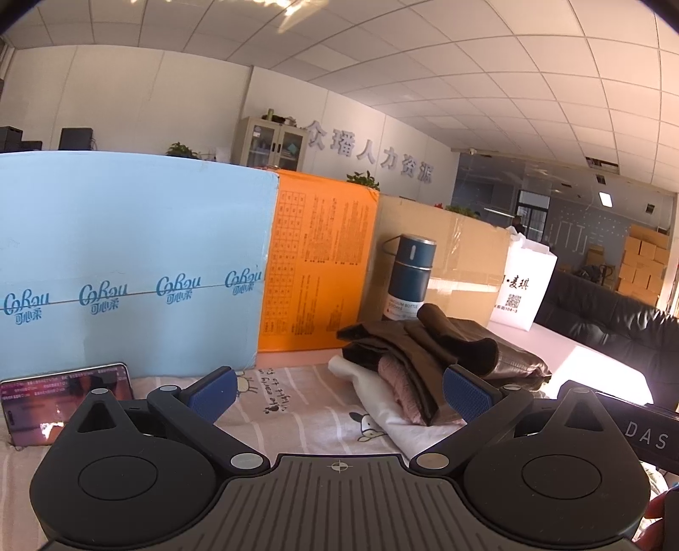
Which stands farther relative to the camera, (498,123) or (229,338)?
(498,123)

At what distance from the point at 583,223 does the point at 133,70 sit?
25.971 ft

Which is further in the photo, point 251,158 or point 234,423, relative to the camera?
point 251,158

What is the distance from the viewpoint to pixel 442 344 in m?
0.365

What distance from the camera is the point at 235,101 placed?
3251mm

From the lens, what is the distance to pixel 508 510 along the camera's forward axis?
1.64 inches

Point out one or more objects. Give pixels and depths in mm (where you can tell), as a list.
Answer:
- orange box [323, 271]: 498 mm
- blue box [127, 263]: 256 mm
- striped cloth [289, 403]
- phone [64, 403]

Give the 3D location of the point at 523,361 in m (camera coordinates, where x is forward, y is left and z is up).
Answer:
(0.333, -0.221, -0.084)

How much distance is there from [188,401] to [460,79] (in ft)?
12.030

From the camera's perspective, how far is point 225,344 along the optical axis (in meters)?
0.377

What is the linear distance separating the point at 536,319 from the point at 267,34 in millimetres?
3383

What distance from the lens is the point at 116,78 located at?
226.3 centimetres

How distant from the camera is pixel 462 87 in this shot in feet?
9.321

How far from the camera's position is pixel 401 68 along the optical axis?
2.773m

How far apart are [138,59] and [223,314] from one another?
3.998m

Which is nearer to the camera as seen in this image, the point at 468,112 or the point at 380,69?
the point at 380,69

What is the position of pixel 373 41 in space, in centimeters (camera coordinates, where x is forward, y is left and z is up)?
(228.6, -30.1, 236.0)

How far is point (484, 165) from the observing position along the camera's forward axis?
17.936 feet
